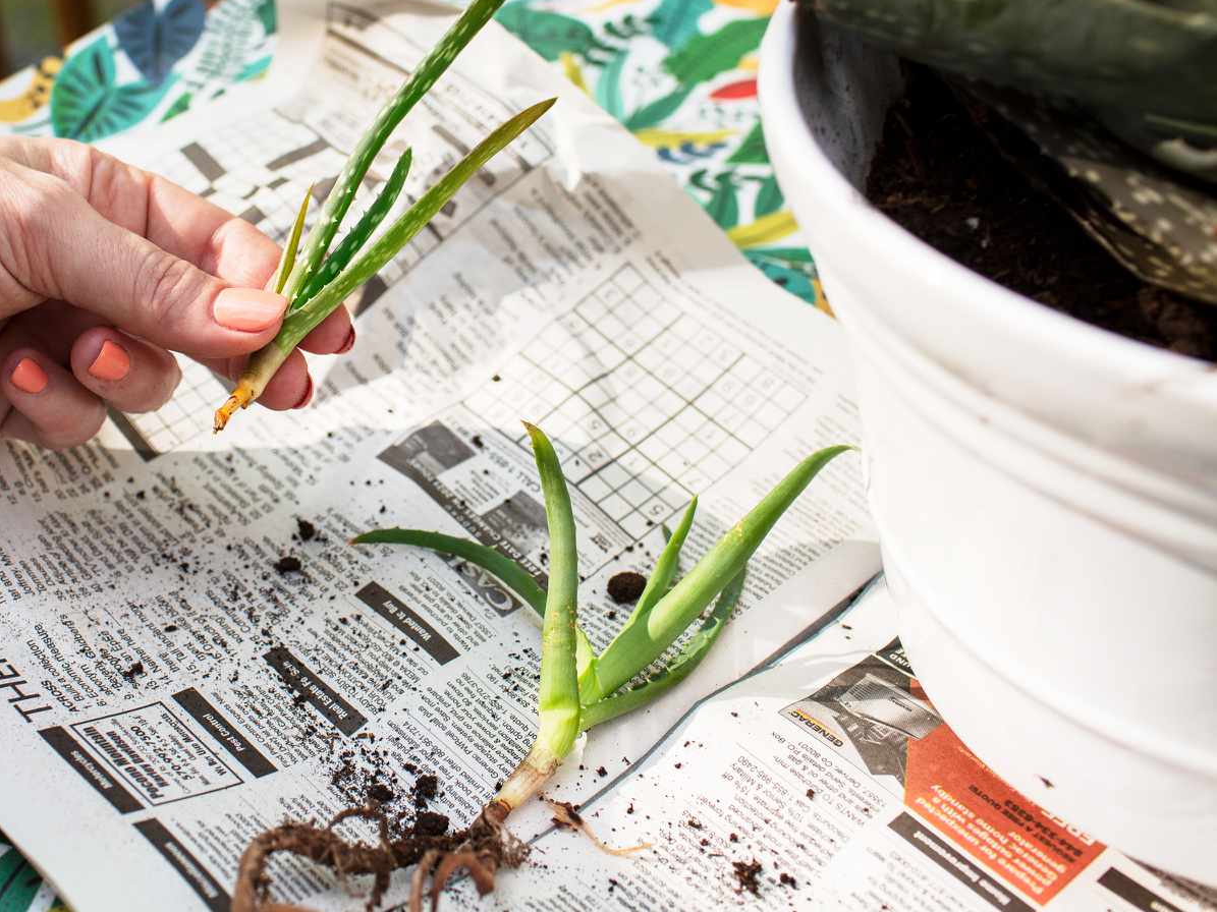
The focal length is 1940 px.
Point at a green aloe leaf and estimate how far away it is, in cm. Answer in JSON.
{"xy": [413, 96], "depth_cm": 51.7}
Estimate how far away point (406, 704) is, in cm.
50.6
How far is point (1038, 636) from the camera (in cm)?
42.2
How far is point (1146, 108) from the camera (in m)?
0.384
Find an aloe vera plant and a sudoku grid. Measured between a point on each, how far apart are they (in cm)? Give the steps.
Aloe vera plant: pixel (357, 251), depth ≈ 54.2 cm
Sudoku grid: pixel (637, 400), depth ≈ 58.9 cm
Gap in the image plane ≈ 9.2 cm
Depth gap = 58.9 - 54.2 = 4.7 cm
Distance = √(gap in the image plane² + depth gap²) = √(9.2² + 4.7²) = 10.3 cm
